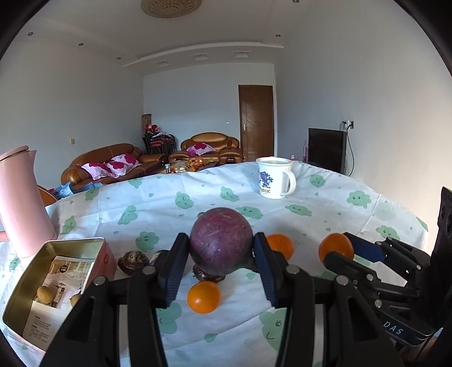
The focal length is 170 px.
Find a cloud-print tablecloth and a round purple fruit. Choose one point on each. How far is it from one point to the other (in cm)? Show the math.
Cloud-print tablecloth: at (169, 203), depth ~ 42.4 cm
Round purple fruit: at (221, 240), depth ~ 10.2 cm
Offset in the image plane ~ 13.1 cm
Depth offset = 42.4 - 10.2 = 32.2 cm
Straight-line distance = sqrt(offset in the image plane**2 + depth offset**2) = sqrt(13.1**2 + 32.2**2) = 34.8 cm
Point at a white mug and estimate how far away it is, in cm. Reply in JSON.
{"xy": [275, 176], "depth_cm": 41.2}
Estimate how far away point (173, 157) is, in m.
3.413
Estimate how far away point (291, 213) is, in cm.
35.9
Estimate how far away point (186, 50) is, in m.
2.692
